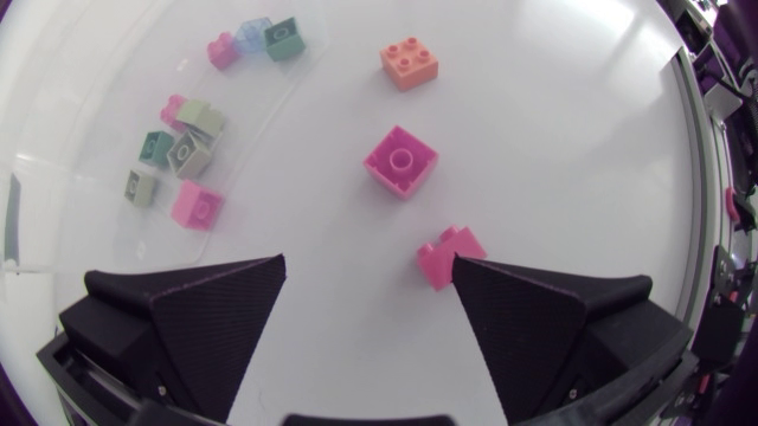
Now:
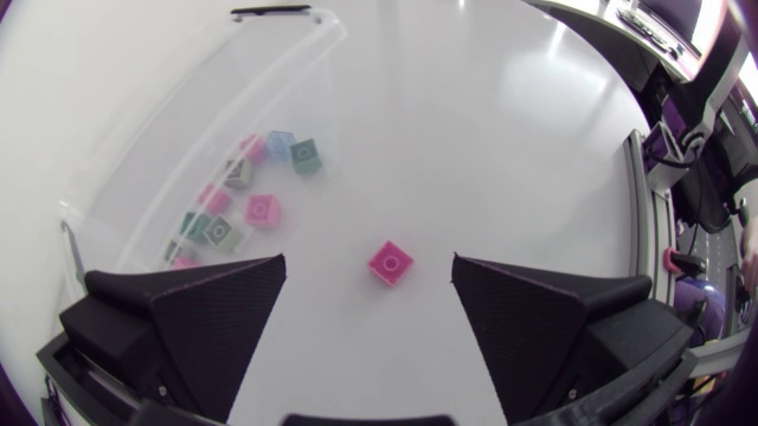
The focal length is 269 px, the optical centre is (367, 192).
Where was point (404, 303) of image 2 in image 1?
[424, 225]
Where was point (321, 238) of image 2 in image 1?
[302, 136]
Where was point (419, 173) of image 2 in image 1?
[438, 47]
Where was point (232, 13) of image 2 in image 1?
out of view
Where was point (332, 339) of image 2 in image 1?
[317, 282]
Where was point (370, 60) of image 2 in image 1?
out of view
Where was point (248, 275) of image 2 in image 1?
on the gripper
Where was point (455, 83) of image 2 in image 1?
out of view
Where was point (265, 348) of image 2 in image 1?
hidden
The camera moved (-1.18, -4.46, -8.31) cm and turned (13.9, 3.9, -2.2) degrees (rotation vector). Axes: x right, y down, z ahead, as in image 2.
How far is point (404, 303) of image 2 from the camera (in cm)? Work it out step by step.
In image 1: (424, 225)
Lens distortion: small
With the camera's turn undone = (424, 225) rotated by (-13.9, -3.9, 2.2) degrees = (405, 296)
Shift in y = 296 - 303 = -7 px, too small to triangulate
Depth by eye ≈ 23.6 cm
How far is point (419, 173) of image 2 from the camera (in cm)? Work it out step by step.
In image 1: (438, 47)
Lens distortion: too large to triangulate
Depth by eye ≈ 30.1 cm
